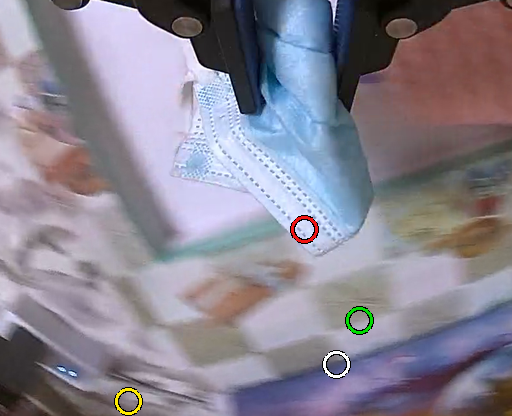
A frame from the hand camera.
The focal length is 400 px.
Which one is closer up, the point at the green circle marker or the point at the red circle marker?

the point at the red circle marker

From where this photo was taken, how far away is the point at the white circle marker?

~375 mm

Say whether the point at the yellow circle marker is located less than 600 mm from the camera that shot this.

yep

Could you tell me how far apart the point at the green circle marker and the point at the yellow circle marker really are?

~285 mm

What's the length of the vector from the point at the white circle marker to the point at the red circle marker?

~294 mm

